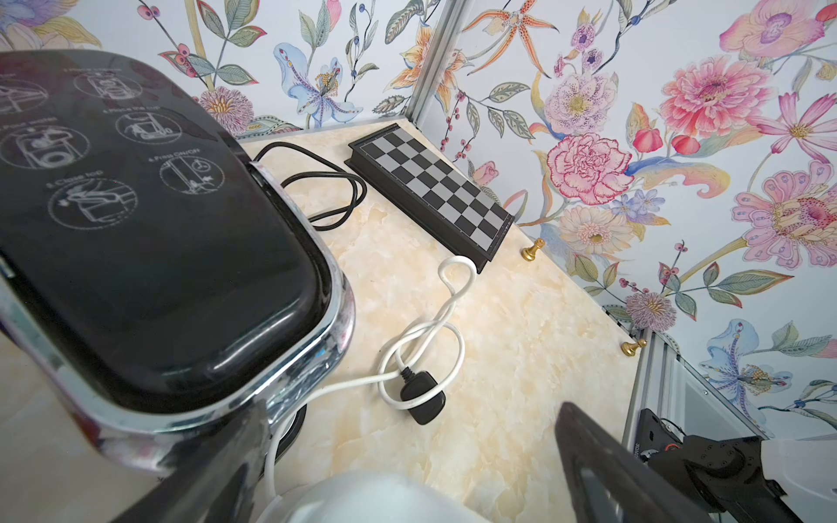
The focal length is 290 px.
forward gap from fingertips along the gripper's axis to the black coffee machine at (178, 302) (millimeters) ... 19
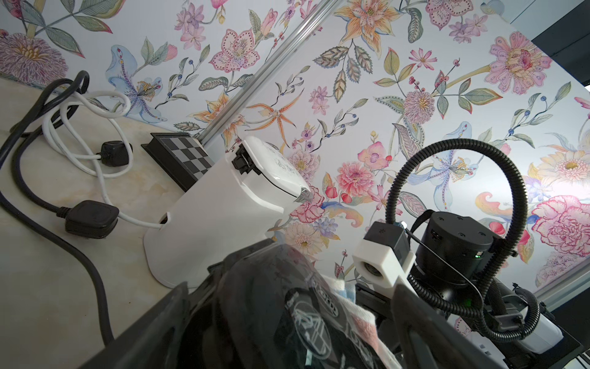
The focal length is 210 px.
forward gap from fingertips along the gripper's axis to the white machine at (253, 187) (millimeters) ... 185
